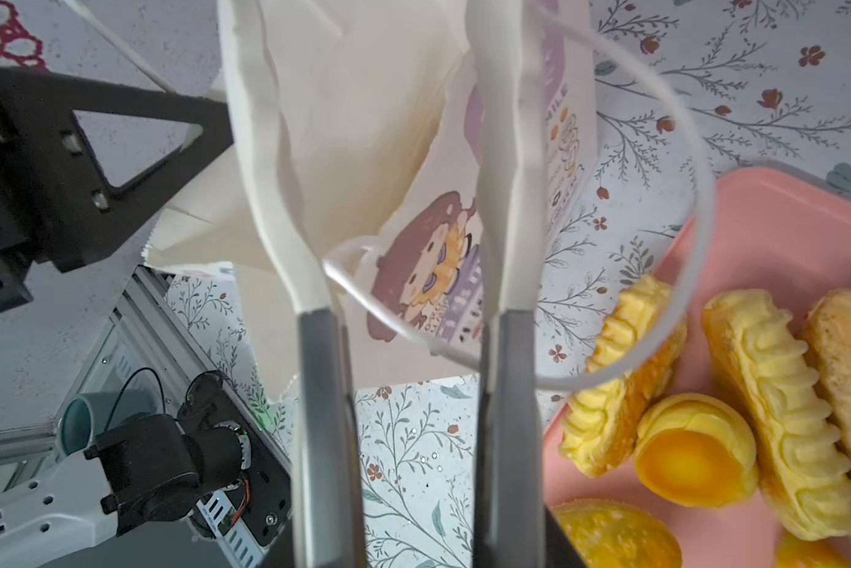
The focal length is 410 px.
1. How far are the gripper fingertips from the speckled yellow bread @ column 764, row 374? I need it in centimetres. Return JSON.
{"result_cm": 26.7}
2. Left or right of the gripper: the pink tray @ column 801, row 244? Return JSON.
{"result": "right"}
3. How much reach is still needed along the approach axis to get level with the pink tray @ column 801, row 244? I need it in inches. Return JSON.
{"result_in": 8.5}
